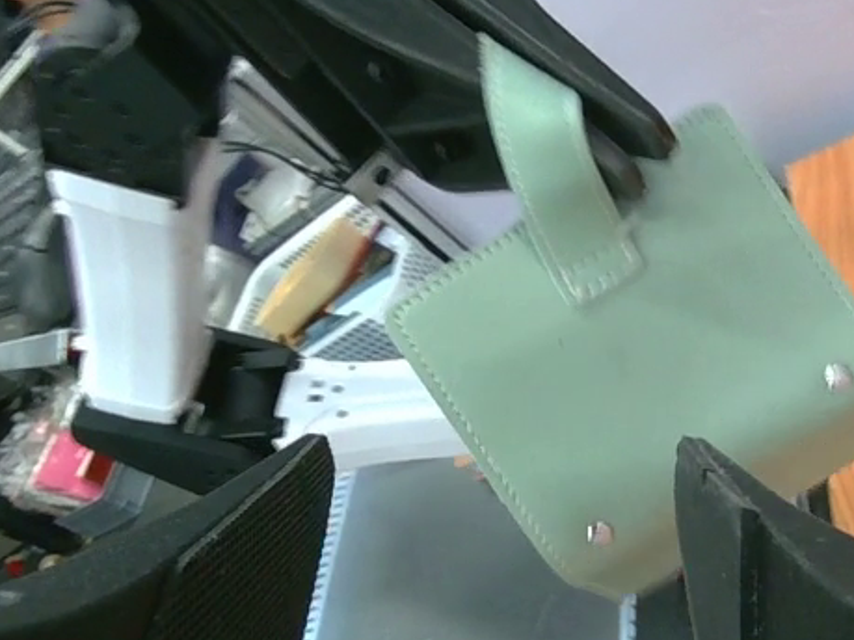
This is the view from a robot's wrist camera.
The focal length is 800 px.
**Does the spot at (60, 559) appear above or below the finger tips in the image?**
below

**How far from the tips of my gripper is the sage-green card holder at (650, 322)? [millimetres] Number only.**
71

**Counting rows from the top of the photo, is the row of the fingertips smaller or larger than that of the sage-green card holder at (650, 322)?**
larger

